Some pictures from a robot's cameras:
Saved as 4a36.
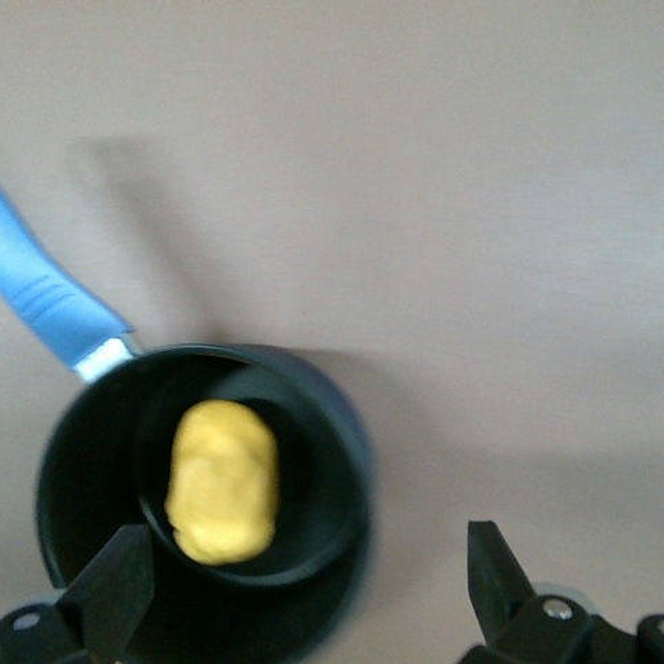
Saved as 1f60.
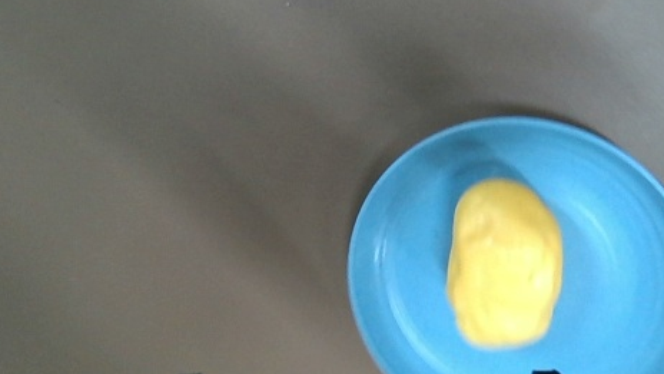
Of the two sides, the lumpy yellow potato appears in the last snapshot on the right.
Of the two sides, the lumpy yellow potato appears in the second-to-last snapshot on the left.
